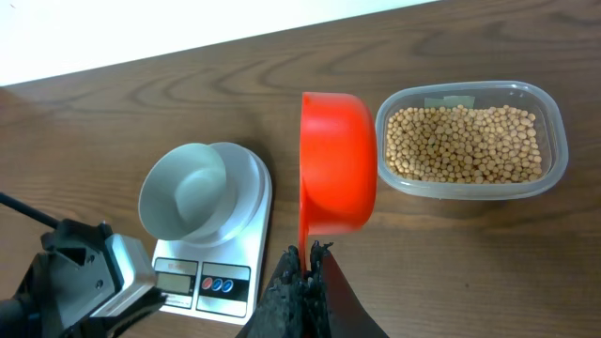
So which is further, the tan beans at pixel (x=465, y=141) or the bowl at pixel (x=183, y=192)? The bowl
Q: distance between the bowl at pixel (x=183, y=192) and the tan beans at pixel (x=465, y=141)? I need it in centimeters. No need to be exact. About 34cm
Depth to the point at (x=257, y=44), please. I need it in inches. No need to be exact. About 21in
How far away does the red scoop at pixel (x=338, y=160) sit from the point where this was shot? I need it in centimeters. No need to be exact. About 10cm
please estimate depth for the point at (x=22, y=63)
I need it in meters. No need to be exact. About 0.71m
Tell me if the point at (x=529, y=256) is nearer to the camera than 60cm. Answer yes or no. Yes
